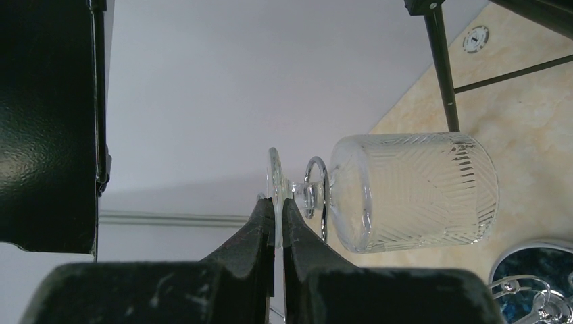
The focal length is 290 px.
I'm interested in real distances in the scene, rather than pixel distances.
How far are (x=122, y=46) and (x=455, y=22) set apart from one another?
1.706 feet

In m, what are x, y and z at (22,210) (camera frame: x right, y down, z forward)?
(-0.116, 0.020, 0.127)

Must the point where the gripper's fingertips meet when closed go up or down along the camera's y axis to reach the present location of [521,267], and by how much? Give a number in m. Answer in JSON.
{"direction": "down", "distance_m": 0.103}

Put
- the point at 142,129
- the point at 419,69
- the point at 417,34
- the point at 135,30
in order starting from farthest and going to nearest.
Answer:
the point at 142,129, the point at 419,69, the point at 417,34, the point at 135,30

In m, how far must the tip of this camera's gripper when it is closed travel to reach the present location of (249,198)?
0.745

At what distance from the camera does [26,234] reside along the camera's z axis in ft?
0.437

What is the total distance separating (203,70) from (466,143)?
43.0 cm

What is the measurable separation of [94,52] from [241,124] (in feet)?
1.690

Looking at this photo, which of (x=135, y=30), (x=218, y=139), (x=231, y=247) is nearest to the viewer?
(x=231, y=247)

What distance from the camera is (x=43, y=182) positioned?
0.121 m

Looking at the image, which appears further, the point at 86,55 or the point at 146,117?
the point at 146,117

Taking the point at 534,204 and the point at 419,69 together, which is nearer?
the point at 534,204

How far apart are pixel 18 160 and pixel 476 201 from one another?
8.28 inches

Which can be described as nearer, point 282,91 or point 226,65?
point 226,65

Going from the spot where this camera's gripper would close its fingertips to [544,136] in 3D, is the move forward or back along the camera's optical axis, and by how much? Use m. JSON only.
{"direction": "forward", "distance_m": 0.204}

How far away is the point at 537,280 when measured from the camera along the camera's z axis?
324 millimetres

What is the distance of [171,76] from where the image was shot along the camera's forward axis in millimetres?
489

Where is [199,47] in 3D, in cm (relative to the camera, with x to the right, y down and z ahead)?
(-13.5, -18.1, 45.2)

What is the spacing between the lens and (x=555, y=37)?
0.355 m

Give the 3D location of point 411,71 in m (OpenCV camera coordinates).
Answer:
(0.230, -0.172, 0.538)

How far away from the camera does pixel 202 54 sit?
1.514ft

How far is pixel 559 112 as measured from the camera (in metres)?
0.343

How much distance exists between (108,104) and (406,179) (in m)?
0.542

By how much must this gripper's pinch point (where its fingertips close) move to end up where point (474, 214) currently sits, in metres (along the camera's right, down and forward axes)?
(0.101, 0.006, 0.001)

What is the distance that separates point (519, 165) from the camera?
37.4cm

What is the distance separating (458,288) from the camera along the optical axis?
0.032m

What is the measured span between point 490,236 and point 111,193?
82.4 centimetres
